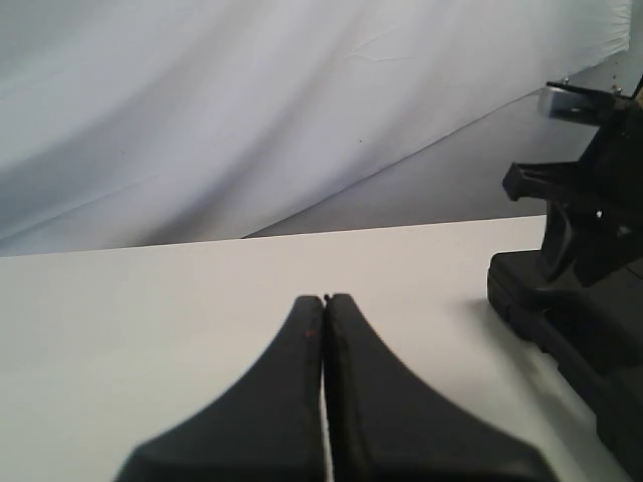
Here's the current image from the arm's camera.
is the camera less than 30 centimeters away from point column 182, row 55 No
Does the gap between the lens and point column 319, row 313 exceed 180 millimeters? No
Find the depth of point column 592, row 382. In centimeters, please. In camera coordinates, point column 592, row 382 has a depth of 34.4 centimeters.
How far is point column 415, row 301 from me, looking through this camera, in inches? Looking through the camera, point column 415, row 301 is about 21.0 inches away.
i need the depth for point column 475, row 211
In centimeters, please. Point column 475, row 211 sits 103.5 centimeters from the camera.
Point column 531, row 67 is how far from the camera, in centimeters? In camera coordinates, point column 531, row 67 has a depth of 92.1 centimeters.
